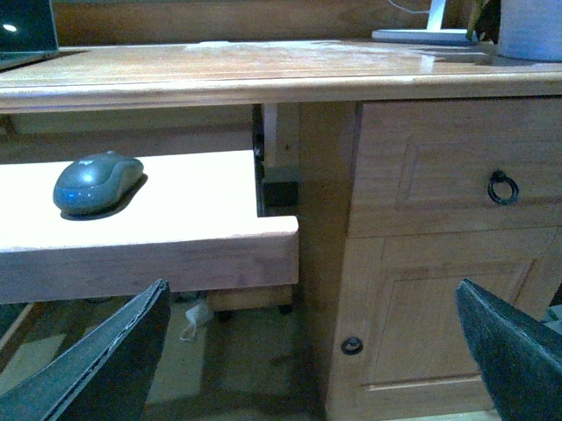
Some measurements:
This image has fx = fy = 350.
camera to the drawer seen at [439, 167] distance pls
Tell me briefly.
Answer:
That's 17.8in.
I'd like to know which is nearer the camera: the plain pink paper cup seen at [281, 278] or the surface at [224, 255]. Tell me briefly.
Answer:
I can't see the plain pink paper cup here.
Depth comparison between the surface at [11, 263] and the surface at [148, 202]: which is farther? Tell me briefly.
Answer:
Looks like the surface at [148, 202].
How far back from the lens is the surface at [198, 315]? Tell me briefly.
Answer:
About 41.2in from the camera.
